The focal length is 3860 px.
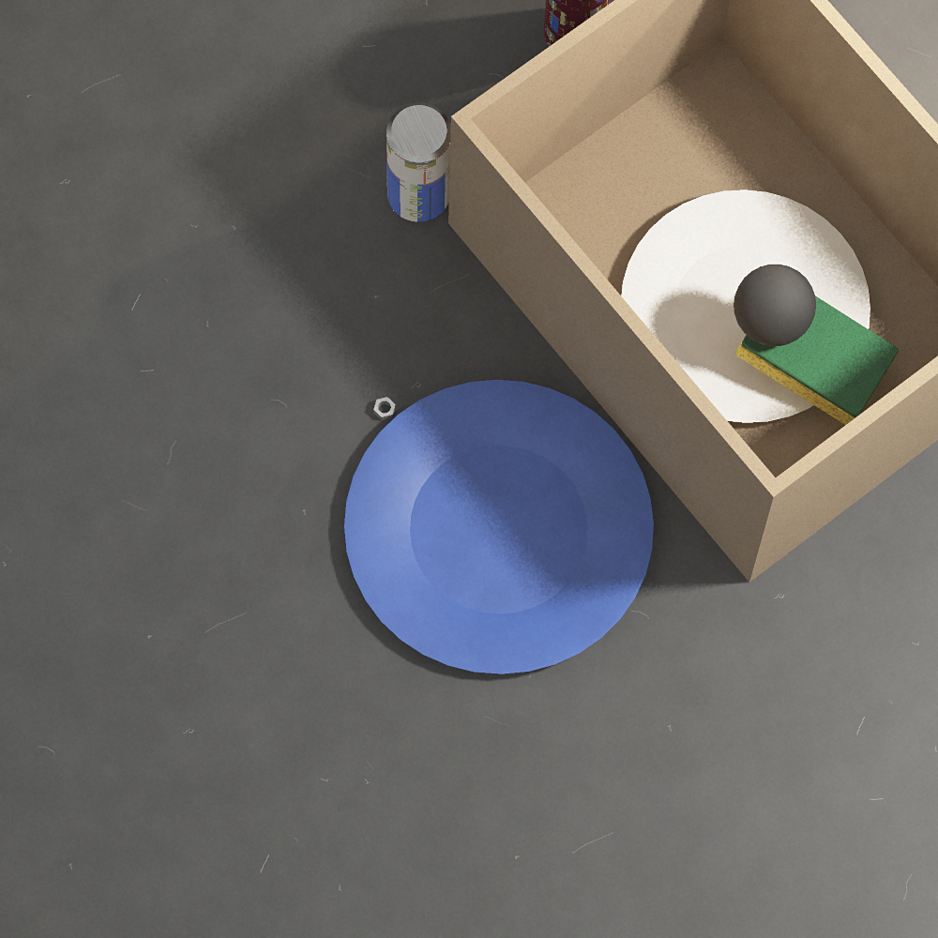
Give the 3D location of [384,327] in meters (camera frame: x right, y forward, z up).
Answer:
(-0.071, 3.220, 0.118)

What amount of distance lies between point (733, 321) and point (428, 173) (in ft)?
0.942

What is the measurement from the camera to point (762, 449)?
318.7cm

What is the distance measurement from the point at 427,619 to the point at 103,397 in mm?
331

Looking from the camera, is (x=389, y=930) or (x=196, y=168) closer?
(x=389, y=930)

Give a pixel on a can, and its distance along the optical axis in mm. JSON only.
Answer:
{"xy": [418, 161], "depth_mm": 3127}

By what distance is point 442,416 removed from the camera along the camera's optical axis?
318.2 cm

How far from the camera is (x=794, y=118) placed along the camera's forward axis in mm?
3275

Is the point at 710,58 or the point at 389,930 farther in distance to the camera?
the point at 710,58

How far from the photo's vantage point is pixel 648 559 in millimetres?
3142

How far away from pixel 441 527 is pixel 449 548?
0.019m

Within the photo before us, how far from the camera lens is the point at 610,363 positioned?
3.098 metres

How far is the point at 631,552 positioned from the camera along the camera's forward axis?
314.6 centimetres

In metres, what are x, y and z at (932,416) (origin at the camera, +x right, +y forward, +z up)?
(0.373, 3.104, 0.042)

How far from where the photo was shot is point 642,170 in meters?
3.266

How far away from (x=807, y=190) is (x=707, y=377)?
0.632 feet

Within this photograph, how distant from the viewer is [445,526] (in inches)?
124.40
